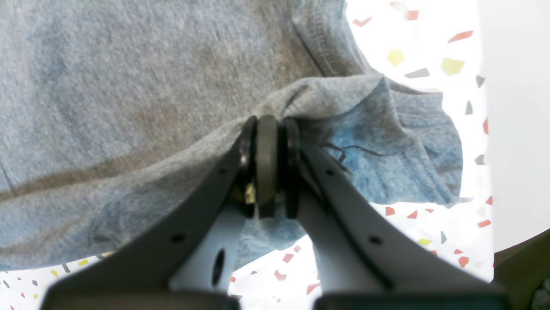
the spot at (x=158, y=53) or the spot at (x=231, y=175) nearer camera = the spot at (x=231, y=175)
the spot at (x=25, y=43) to the spot at (x=328, y=186) dist = 208 mm
the spot at (x=488, y=166) distance from viewpoint = 176 mm
